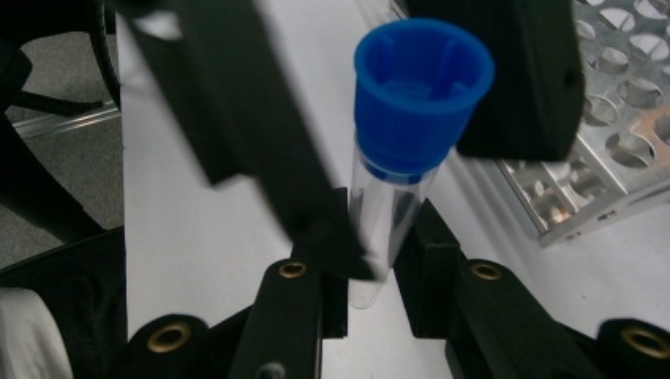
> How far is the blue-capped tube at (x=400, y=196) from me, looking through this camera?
0.054 m
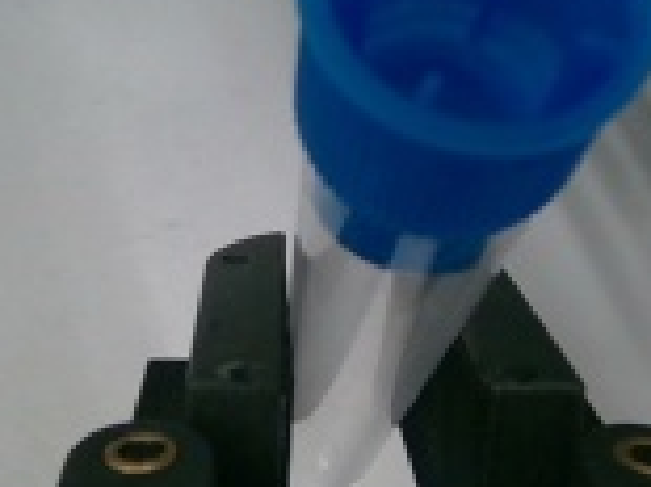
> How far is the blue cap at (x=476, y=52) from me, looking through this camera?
0.054 m
